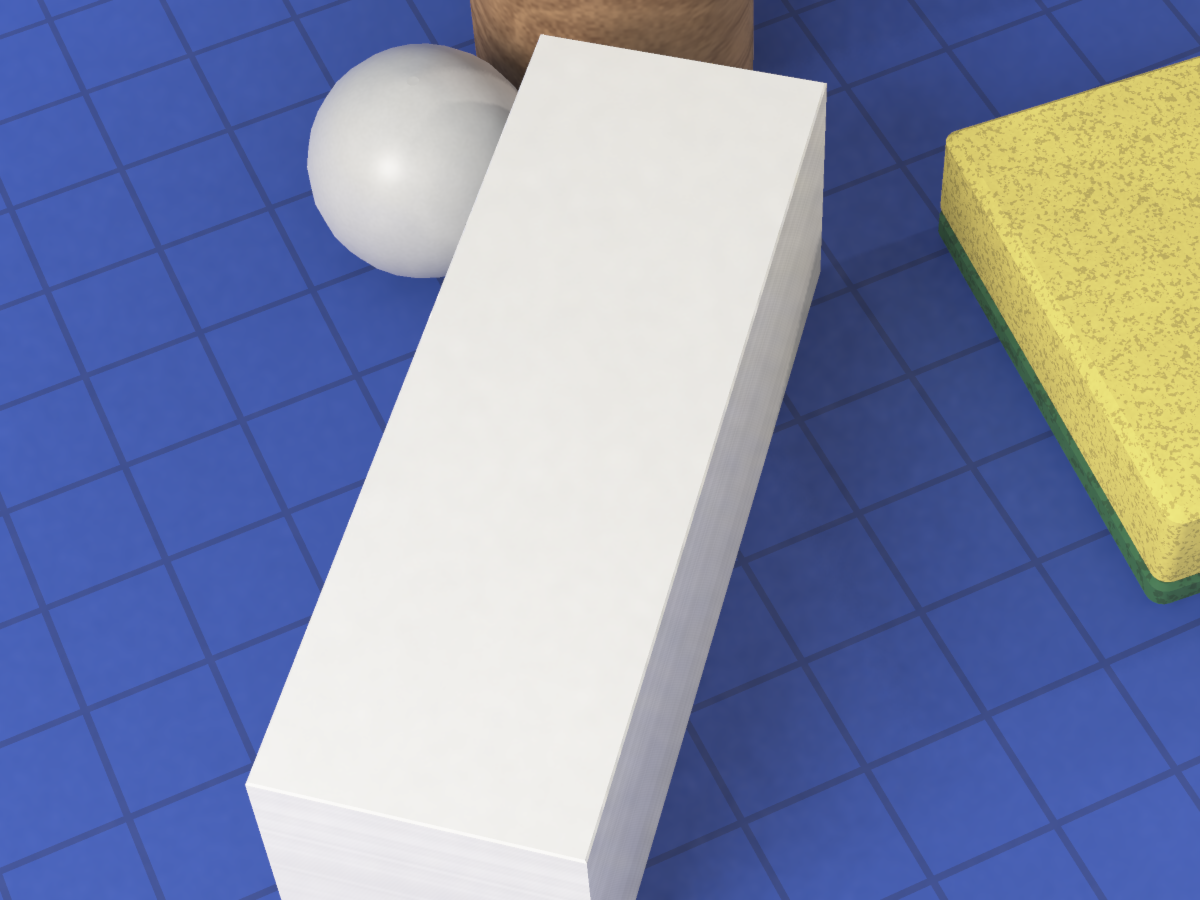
Query: Quick check: how far is the block at <555, 495> from the ball at <407, 154>?
Result: About 88 millimetres.
Query: Find the depth of the ball at <407, 154>.
Result: Depth: 477 millimetres.
Query: How far would I have to move to get from the spot at pixel <475, 500> to the spot at pixel <539, 831> in a straight line?
Result: About 58 millimetres.
Query: How much distance lies between the spot at pixel <996, 734> and the spot at pixel <556, 217>, point to point?
Result: Straight line: 112 millimetres.
